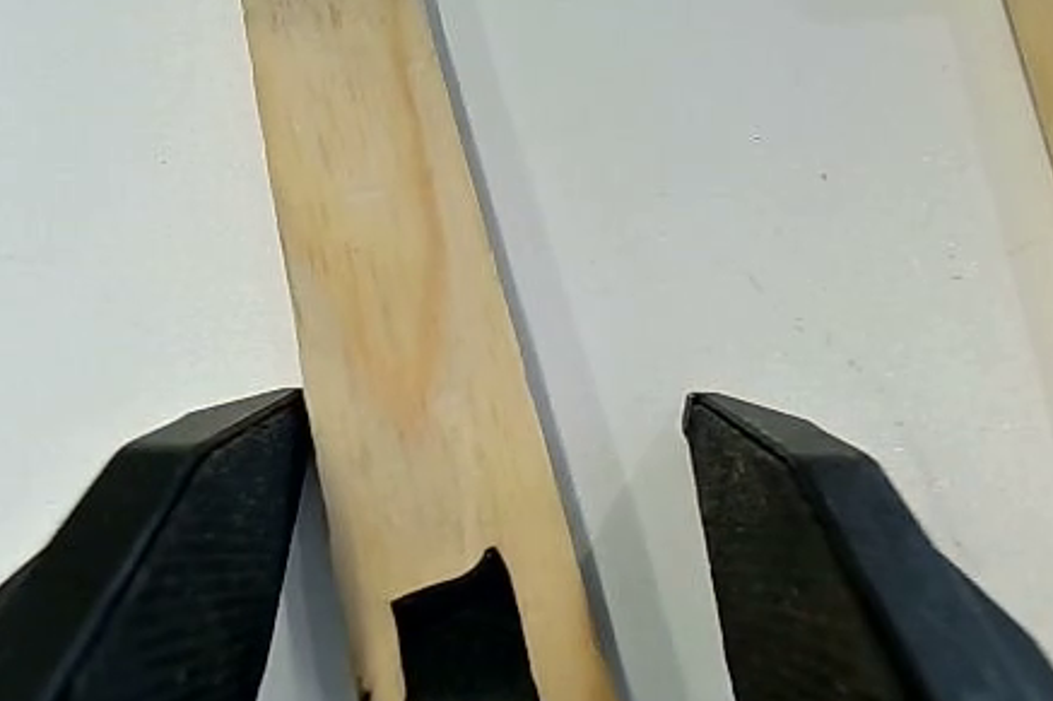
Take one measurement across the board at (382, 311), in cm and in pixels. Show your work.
Actual size: about 2.7 cm
Edge pixels: (299, 334), (497, 280)
Apparent size = sqrt((497 - 299)^2 + (334 - 280)^2) = 205 px
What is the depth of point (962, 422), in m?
0.11
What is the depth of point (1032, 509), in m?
0.10
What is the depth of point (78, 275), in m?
0.11
